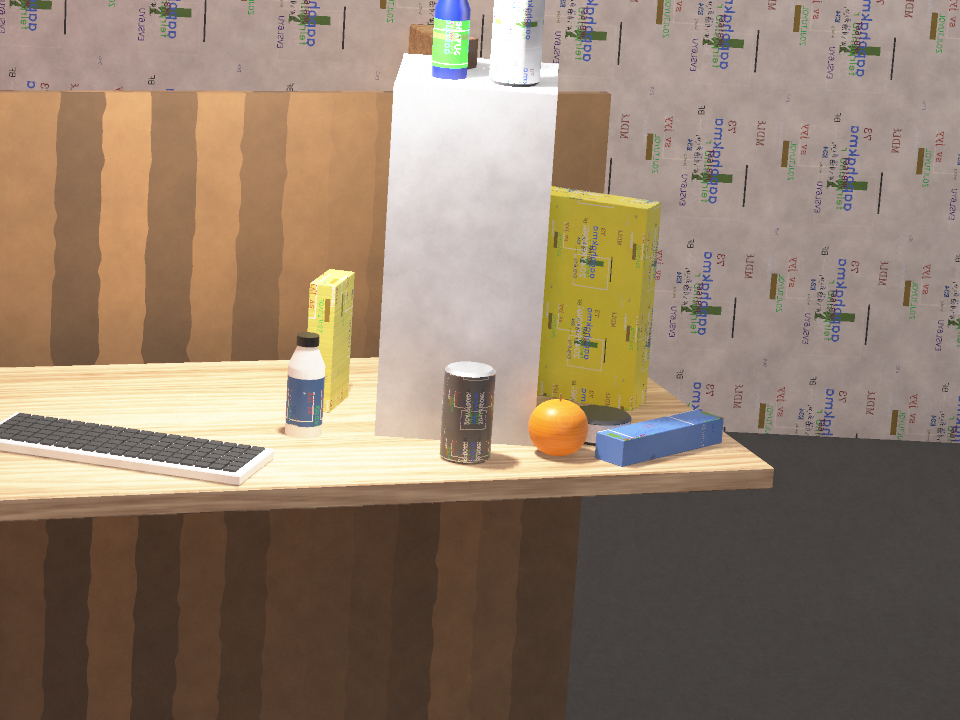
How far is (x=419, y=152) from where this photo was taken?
4.017m

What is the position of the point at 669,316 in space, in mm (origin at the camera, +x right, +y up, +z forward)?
(414, 95, 6806)

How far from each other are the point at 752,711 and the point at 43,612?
1.306 meters

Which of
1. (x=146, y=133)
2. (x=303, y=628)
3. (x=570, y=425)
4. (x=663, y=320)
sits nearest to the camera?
(x=570, y=425)

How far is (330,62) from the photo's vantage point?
6.633 meters

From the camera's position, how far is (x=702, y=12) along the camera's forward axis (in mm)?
6635

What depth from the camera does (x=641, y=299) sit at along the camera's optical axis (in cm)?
427.2

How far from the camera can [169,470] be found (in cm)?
388.4

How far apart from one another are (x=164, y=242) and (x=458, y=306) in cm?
59.2

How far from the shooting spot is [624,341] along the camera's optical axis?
4.290 meters

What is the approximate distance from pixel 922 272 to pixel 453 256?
9.606 ft

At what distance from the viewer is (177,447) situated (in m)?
3.950

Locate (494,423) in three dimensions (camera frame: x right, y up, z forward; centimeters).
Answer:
(1.9, -8.4, 410.6)

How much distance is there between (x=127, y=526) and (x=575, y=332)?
750 mm

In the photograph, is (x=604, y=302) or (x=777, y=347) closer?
(x=604, y=302)

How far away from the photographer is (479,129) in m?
4.007

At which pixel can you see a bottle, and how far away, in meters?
[305,388], 4.067 meters

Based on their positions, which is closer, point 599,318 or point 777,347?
point 599,318
